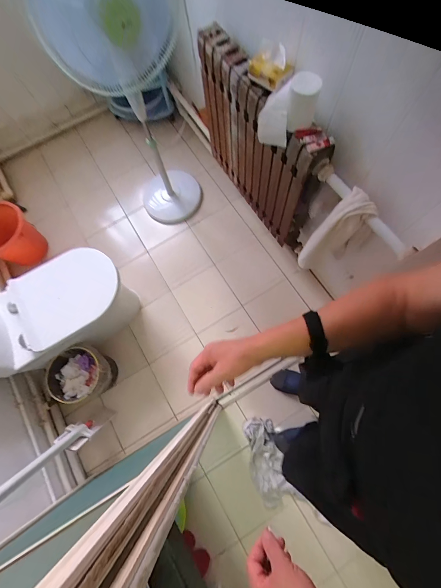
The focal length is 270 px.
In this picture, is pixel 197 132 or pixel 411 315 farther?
pixel 197 132

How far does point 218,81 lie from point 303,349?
1.082 meters

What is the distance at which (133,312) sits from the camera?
1.595 meters

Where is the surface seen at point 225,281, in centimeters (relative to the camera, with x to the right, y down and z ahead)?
(3.0, -7.2, 158.6)

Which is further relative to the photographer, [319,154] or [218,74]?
[218,74]

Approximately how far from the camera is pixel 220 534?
118.0cm

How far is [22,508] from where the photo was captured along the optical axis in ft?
3.119

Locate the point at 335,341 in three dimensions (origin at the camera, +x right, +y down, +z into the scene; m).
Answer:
(0.195, 0.081, 0.448)

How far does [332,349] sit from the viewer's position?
45.1 centimetres

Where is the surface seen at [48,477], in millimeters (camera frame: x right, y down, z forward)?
(-694, 741, 1069)

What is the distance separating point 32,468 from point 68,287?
67.9 centimetres

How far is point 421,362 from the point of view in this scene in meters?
0.389

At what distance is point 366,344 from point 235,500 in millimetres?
1188

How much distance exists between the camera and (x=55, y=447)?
40.39 inches

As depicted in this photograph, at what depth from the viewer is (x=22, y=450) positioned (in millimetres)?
1036

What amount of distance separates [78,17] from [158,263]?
1.055 meters

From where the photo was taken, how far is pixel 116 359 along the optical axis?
1.425 meters

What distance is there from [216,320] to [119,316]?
0.581 meters

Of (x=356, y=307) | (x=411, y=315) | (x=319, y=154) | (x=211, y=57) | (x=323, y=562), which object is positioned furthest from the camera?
(x=323, y=562)

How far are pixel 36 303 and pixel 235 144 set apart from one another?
111.3cm

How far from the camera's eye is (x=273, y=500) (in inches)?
47.20

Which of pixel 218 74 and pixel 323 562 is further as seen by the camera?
pixel 323 562

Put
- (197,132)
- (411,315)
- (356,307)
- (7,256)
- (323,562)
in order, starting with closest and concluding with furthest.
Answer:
(411,315) < (356,307) < (323,562) < (7,256) < (197,132)
